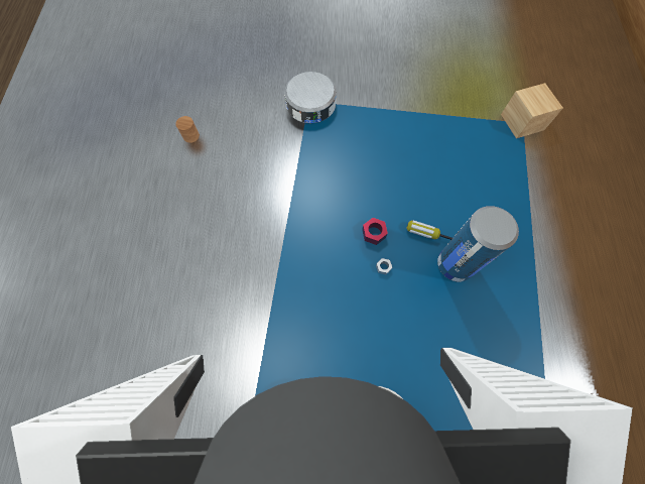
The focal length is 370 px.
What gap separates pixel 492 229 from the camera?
40.5 cm

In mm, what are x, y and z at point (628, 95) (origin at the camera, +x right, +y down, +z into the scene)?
(532, -255, 645)

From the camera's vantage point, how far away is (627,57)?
0.678 meters

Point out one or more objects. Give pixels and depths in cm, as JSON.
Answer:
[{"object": "cylinder", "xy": [187, 129], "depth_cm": 58.3}, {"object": "screwdriver", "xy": [425, 230], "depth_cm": 53.1}, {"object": "nut", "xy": [385, 262], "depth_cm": 52.6}, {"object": "can", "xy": [478, 243], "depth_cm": 40.6}, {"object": "block", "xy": [531, 110], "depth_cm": 56.7}]

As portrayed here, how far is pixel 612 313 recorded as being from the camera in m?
0.505

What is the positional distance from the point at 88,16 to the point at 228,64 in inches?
12.22

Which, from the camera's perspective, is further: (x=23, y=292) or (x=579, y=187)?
(x=579, y=187)

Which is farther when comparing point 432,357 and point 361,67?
point 361,67

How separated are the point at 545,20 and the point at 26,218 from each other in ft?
3.188

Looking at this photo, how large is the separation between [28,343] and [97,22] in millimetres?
602

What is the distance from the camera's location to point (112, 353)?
0.487 meters

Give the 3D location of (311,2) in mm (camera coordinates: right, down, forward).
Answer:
(-21, -474, 735)

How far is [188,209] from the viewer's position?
1.855 ft

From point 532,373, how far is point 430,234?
220 millimetres

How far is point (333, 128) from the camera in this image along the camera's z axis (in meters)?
0.620

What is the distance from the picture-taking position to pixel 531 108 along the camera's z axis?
0.569 metres

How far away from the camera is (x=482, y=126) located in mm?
621

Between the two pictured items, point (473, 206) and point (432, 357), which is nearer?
point (432, 357)
